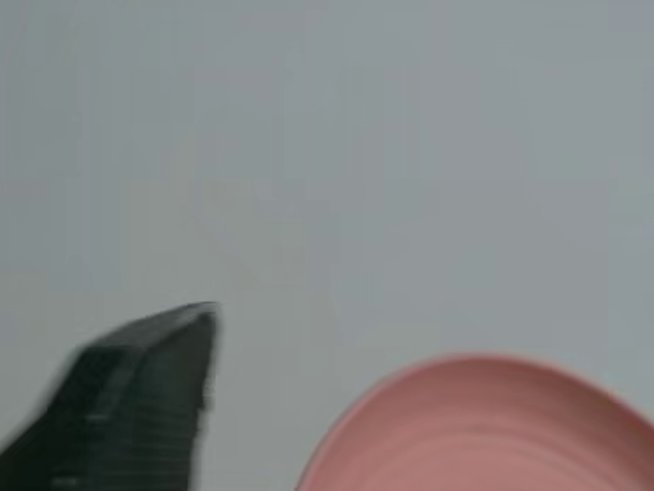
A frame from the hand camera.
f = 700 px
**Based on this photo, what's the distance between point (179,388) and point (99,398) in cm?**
around 2.0 centimetres

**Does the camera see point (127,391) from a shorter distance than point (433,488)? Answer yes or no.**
yes

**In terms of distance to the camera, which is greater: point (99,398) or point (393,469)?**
point (393,469)

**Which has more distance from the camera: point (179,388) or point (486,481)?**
point (486,481)

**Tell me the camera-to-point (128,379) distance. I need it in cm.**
around 7.2 centimetres

